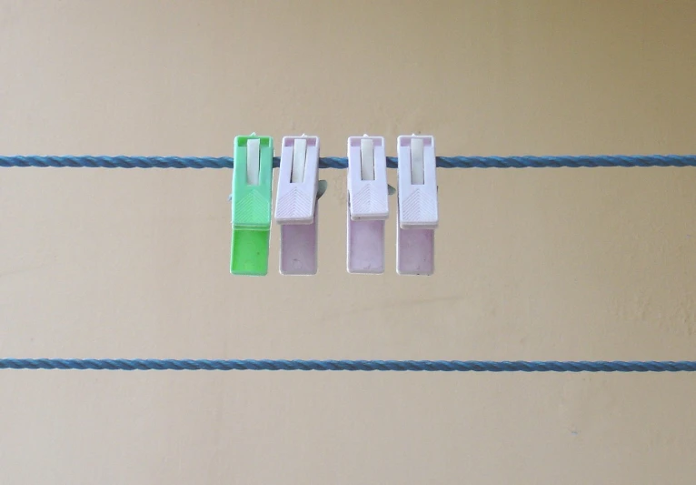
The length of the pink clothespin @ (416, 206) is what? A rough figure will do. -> 56 millimetres
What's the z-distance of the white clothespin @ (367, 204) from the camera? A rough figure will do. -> 380 millimetres
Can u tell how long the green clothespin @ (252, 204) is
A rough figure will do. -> 56 millimetres
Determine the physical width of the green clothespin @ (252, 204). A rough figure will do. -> 15 millimetres
